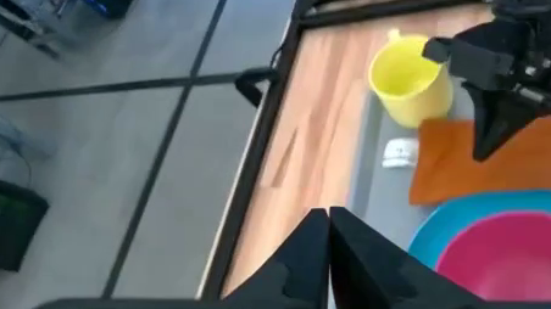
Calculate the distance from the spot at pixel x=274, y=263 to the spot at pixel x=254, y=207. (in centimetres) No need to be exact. 53 cm.
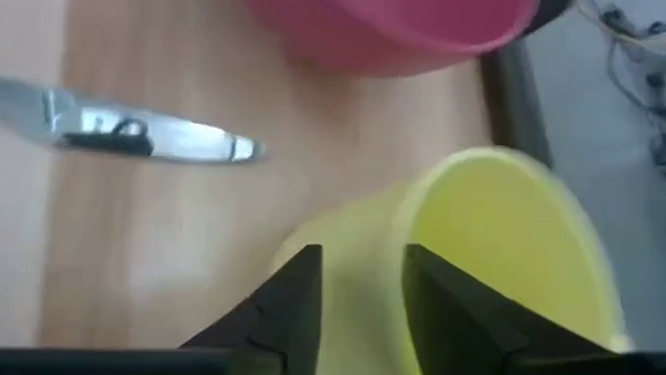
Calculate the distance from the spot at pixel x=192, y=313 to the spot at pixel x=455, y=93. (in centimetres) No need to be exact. 19 cm.
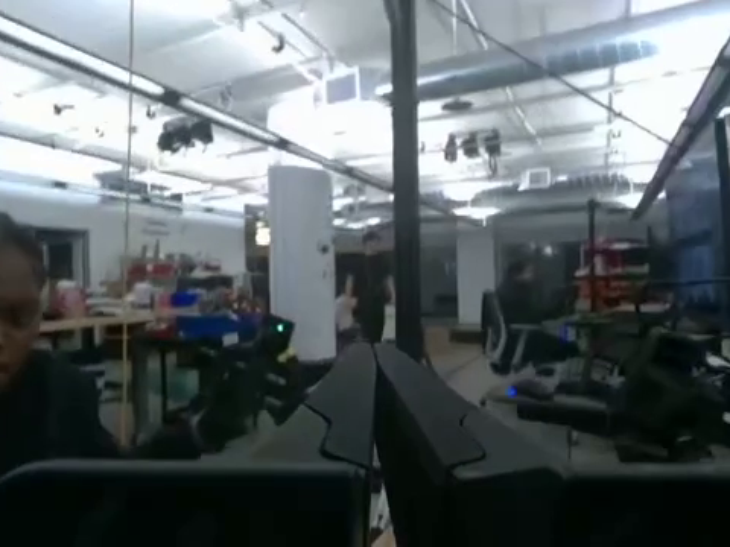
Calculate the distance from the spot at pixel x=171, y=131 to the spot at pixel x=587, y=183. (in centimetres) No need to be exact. 391 cm.
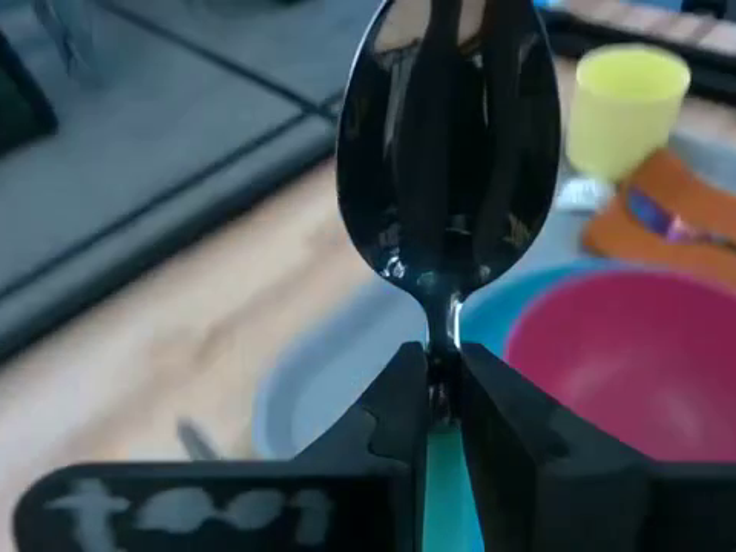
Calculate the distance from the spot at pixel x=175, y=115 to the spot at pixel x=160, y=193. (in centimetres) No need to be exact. 63 cm.
